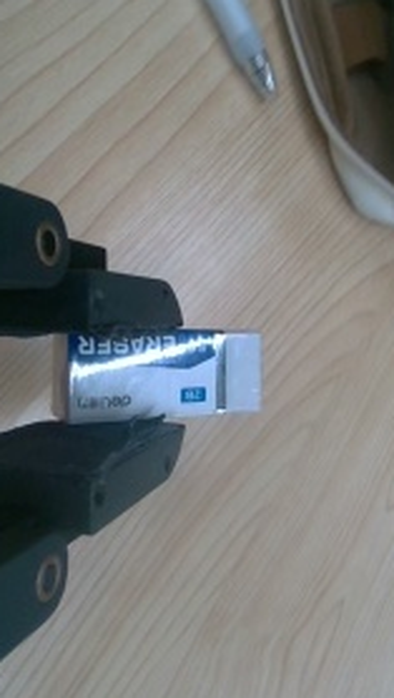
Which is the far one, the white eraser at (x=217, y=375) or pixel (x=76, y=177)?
pixel (x=76, y=177)
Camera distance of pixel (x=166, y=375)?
91mm
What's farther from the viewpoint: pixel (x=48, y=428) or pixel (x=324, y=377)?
pixel (x=324, y=377)
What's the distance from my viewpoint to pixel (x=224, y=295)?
178mm
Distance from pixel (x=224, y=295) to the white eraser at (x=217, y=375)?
87mm
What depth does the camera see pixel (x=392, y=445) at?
216mm
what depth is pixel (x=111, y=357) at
88mm
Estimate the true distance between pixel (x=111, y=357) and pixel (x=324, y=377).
126mm
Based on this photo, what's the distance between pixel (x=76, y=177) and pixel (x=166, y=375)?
87mm
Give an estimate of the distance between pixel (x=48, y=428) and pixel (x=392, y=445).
164mm
